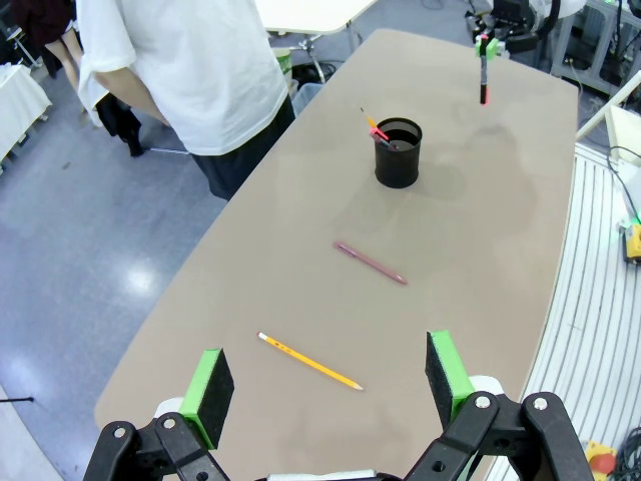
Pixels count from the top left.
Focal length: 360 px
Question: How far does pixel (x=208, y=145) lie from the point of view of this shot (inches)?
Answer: Approx. 32.4in.

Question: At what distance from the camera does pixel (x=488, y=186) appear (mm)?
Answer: Approx. 627mm.

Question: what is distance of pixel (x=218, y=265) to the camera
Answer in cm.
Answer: Approx. 62.9cm.

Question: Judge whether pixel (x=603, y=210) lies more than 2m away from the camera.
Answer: Nope.

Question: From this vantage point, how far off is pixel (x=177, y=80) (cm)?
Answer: Approx. 66.9cm.

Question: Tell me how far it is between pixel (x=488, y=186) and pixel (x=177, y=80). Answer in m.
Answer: Approx. 0.662m.

